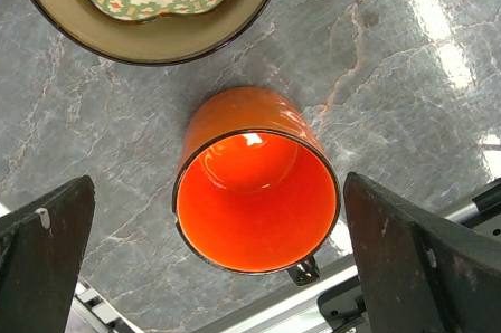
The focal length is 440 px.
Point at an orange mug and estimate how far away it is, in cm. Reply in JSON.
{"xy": [255, 193], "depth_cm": 30.8}
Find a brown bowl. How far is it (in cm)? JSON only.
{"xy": [170, 39], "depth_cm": 22.2}
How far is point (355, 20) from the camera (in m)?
0.277
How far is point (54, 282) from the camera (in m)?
0.114
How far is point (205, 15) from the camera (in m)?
0.224
